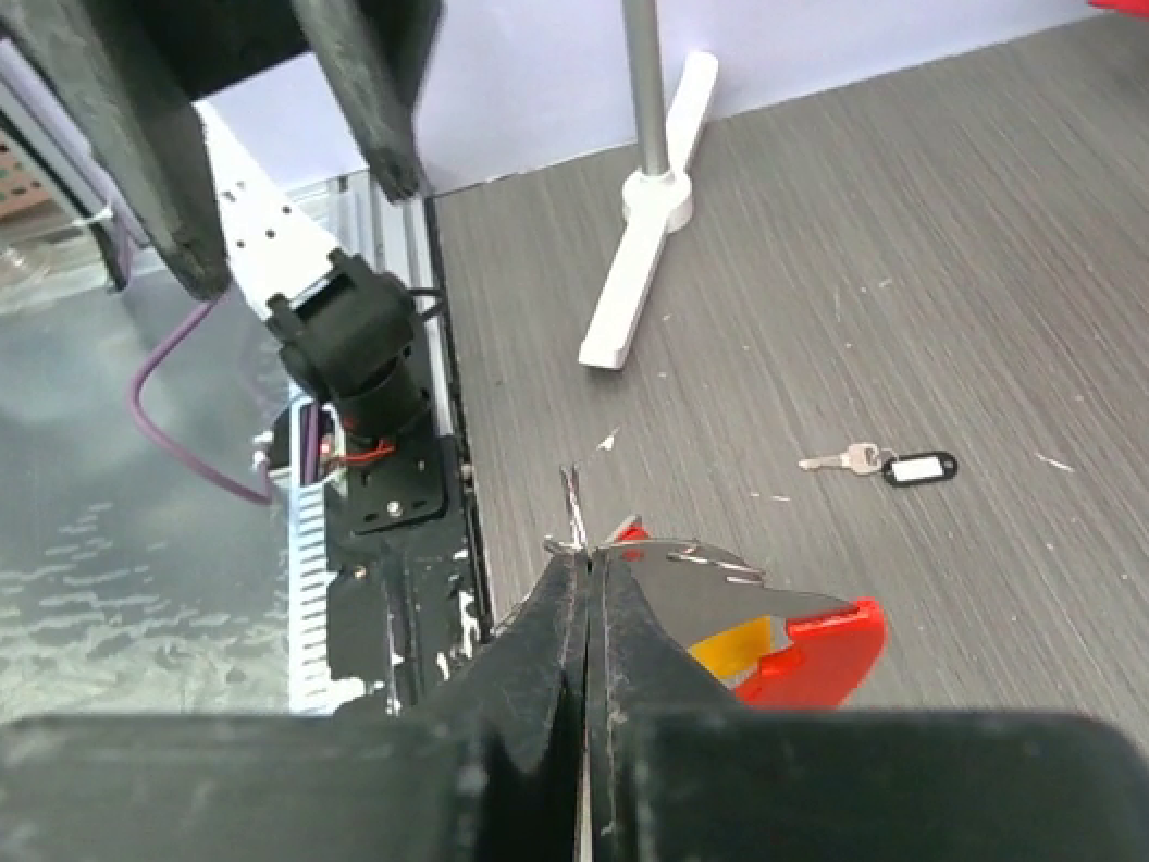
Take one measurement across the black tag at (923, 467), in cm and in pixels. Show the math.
Real size: about 4.8 cm
Opposite edges: (882, 474), (955, 463)
Size in the image = sqrt((955 - 882)^2 + (474 - 463)^2) = 74 px
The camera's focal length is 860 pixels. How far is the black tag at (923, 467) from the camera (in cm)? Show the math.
Distance from the camera = focal length * real size / size in the image = 860 * 4.8 / 74 = 55.8 cm
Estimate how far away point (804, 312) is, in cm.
64.2
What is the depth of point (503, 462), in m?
0.615
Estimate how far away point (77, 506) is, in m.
0.659
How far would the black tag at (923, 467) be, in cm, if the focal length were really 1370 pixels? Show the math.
Distance from the camera = focal length * real size / size in the image = 1370 * 4.8 / 74 = 88.9 cm
